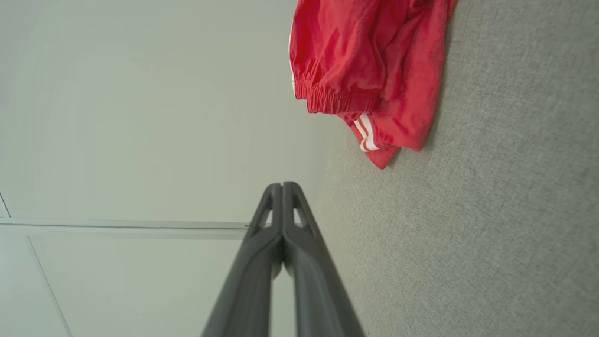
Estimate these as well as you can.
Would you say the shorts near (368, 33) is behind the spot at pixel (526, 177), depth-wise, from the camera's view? yes
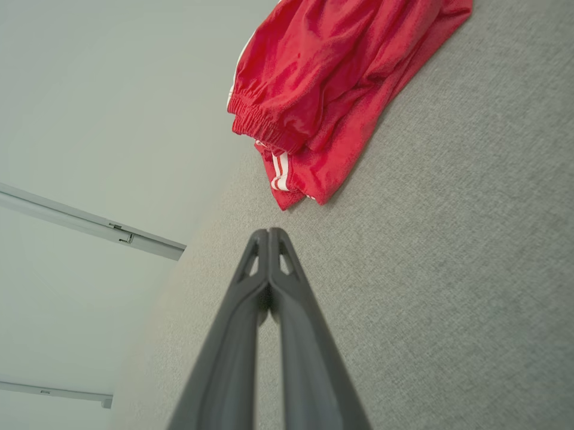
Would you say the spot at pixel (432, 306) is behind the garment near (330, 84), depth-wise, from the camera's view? no
